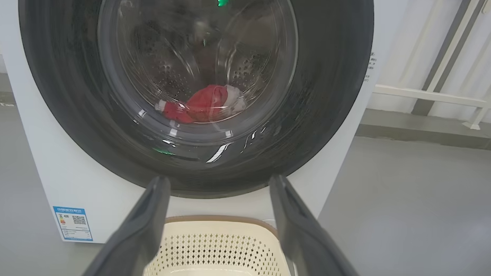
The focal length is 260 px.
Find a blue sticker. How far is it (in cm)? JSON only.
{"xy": [72, 217], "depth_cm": 53.2}
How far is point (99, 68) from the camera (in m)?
0.38
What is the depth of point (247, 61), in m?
0.44
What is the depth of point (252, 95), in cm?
46.7
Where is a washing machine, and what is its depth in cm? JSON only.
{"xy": [194, 61], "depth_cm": 45.5}
